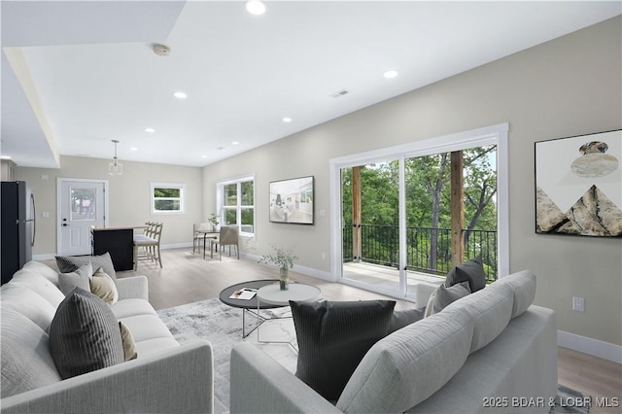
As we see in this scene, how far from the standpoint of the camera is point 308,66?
313 centimetres

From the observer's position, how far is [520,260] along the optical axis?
2918 mm

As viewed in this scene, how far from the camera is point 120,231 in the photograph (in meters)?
6.03

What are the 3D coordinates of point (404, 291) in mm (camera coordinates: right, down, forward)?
(1265, 1134, 4051)

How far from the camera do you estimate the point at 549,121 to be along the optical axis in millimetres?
2727

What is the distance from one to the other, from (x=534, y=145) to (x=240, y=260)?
232 inches

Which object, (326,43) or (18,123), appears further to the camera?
(18,123)

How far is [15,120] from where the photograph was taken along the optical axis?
361cm

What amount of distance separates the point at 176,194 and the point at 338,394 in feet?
31.3

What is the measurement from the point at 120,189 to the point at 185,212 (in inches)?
74.2

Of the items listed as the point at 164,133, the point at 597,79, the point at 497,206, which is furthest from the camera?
the point at 164,133

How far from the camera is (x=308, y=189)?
216 inches

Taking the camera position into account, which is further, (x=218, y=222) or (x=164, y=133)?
(x=218, y=222)

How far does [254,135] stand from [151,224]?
342 centimetres

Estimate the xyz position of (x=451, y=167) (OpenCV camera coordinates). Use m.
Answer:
(1.74, -0.49, 3.72)

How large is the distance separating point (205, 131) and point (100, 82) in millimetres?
2276

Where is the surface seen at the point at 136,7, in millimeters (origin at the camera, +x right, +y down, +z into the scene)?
(-917, -1050, 1579)

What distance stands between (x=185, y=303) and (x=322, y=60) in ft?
10.9

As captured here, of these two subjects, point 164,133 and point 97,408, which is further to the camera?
point 164,133

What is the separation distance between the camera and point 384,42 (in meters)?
2.67

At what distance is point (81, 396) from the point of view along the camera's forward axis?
109 centimetres

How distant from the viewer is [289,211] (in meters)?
5.95

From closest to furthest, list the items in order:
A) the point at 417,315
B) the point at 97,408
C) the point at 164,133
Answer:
the point at 97,408, the point at 417,315, the point at 164,133
